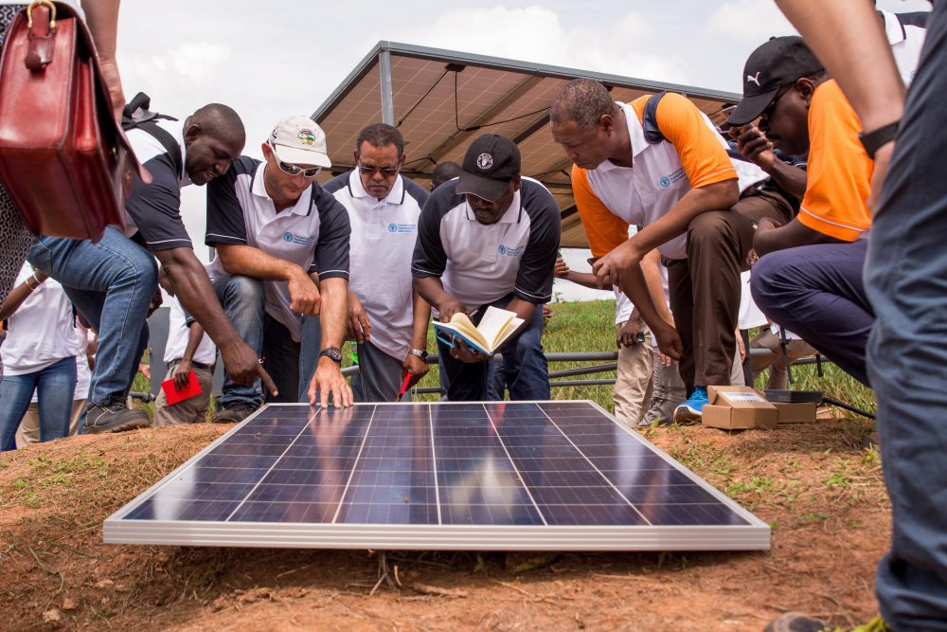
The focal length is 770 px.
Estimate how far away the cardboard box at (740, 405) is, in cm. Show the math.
Opposite edges: (702, 410), (778, 410)
Real span ≈ 37.8 cm
Span in pixels = 778 - 702 = 76 px
Depth = focal length * real span / span in pixels = 770 * 37.8 / 76 = 383.0 cm
